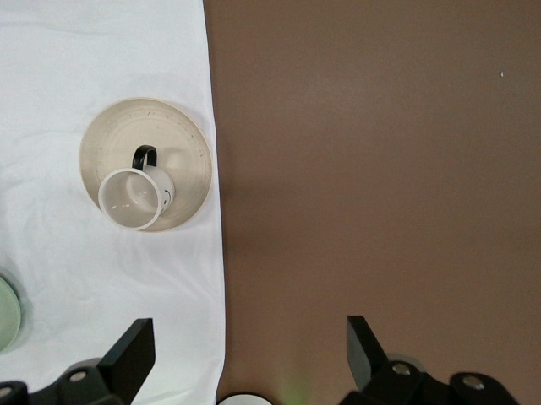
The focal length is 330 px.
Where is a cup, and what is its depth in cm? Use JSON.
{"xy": [136, 193], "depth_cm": 57.7}
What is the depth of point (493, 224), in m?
0.577
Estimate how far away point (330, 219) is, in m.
0.584
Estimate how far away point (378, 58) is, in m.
0.526
